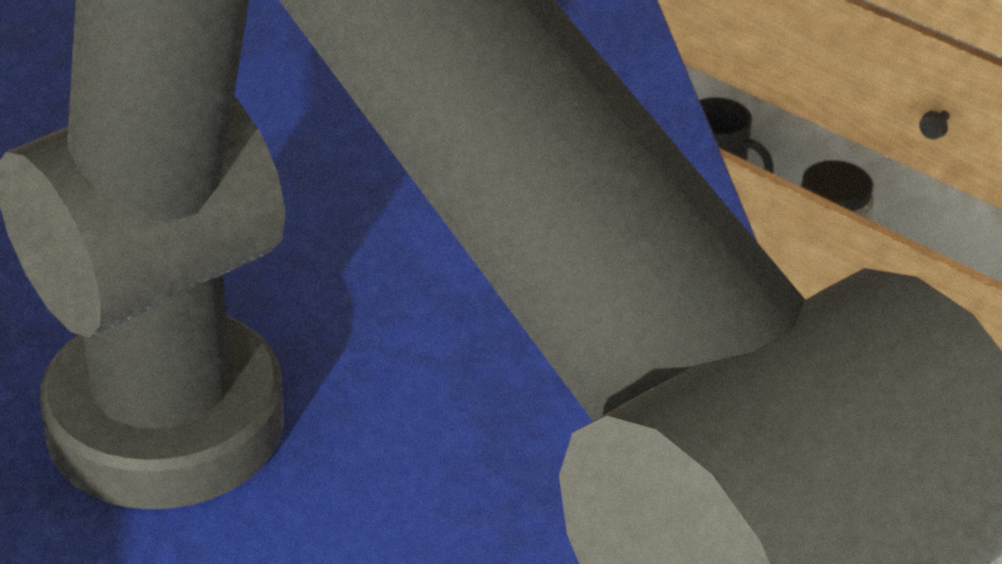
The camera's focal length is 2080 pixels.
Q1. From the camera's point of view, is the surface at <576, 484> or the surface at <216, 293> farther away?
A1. surface at <216, 293>

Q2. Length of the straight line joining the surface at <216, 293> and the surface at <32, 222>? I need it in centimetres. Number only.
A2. 9.7

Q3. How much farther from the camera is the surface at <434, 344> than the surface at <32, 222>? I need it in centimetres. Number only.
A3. 17.4

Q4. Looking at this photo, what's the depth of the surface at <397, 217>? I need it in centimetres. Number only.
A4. 123.3

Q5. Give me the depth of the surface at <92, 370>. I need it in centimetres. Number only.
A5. 103.9

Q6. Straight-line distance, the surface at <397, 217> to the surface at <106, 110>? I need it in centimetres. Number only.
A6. 35.6

